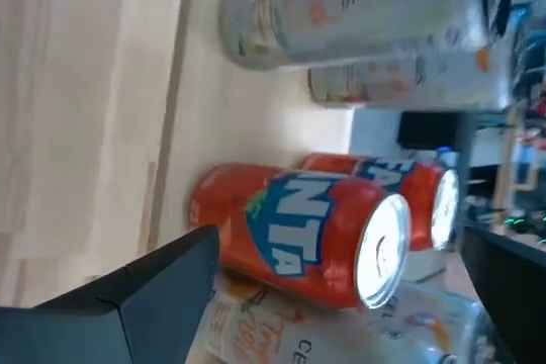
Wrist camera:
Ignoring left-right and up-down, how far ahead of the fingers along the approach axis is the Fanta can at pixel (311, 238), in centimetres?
3.0 centimetres

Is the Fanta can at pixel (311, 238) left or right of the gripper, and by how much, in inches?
0.5 inches to the left

